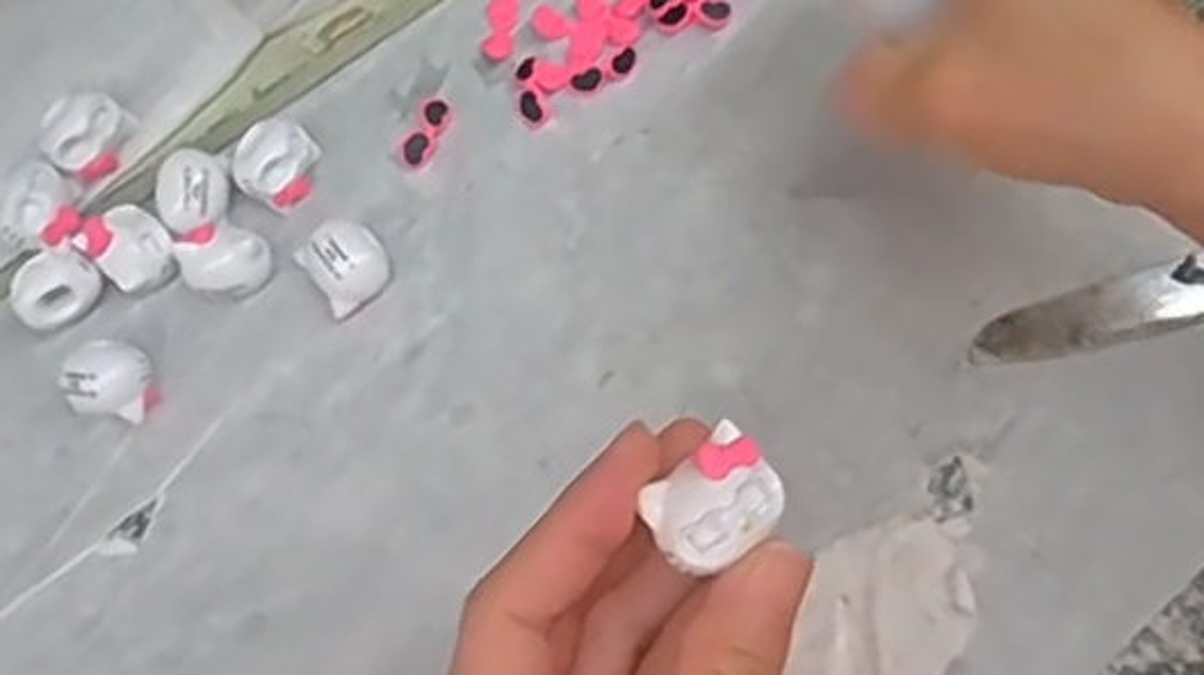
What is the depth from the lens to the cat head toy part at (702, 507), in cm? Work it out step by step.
Opposite edges: (660, 551), (765, 459)
Actual size across the view ≈ 2.6 cm
Size in the image = √((765 − 660)² + (551 − 459)²) = 140 px
Focal length ≈ 1280 px
Distance from the camera = focal length × actual size ÷ size in the image = 1280 × 2.6 ÷ 140 = 23.8 cm
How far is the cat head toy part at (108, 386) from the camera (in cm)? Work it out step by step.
Opposite edges: (60, 387), (157, 387)
Actual size across the view ≈ 2.8 cm
Size in the image = 157 − 60 = 97 px
Distance from the camera = focal length × actual size ÷ size in the image = 1280 × 2.8 ÷ 97 = 36.9 cm
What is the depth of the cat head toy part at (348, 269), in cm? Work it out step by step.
Opposite edges: (319, 225), (370, 300)
Actual size across the view ≈ 2.7 cm
Size in the image = √((370 − 319)² + (300 − 225)²) = 91 px
Distance from the camera = focal length × actual size ÷ size in the image = 1280 × 2.7 ÷ 91 = 38.0 cm
